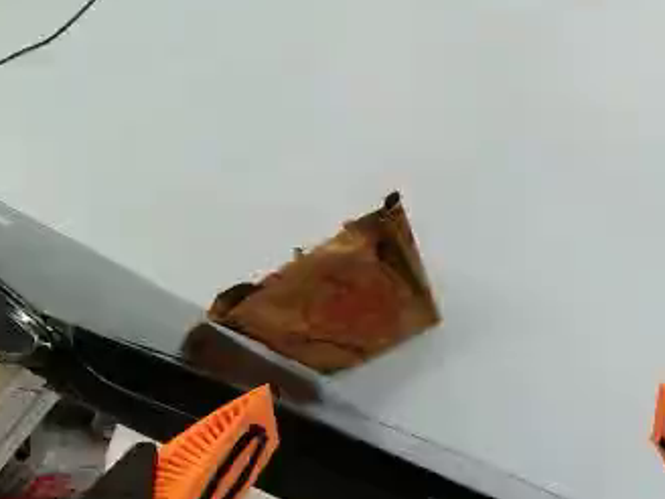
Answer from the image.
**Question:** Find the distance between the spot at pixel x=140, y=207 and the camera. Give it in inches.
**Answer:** 58.5 in

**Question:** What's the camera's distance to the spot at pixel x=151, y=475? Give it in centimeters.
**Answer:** 13.9 cm

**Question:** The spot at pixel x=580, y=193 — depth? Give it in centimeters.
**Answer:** 110.7 cm

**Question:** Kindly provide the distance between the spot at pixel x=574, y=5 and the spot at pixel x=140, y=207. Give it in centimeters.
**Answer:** 135.1 cm

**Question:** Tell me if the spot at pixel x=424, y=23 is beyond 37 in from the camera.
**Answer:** yes

